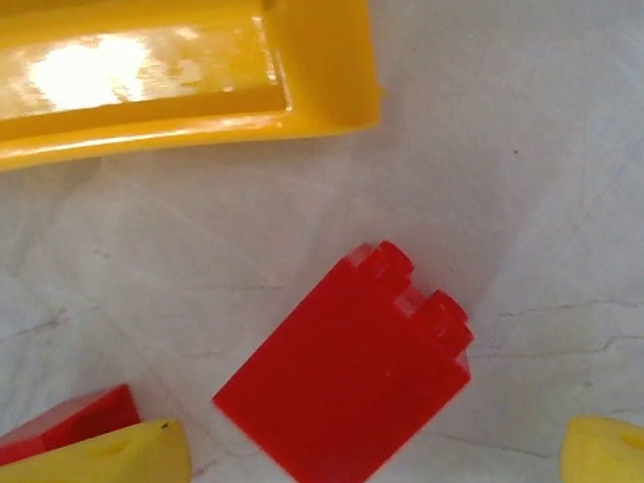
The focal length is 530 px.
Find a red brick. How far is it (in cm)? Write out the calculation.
Location: (344, 372)
Opposite edges: (292, 313), (418, 431)
Size in the image = √((418 − 292)² + (431 − 313)²) = 173 px
Physical size ≈ 3.2 cm
Distance = focal length × physical size / size in the image = 530 × 3.2 / 173 = 9.8 cm
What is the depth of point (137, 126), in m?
0.095
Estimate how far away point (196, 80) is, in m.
0.089
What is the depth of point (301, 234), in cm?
12.7
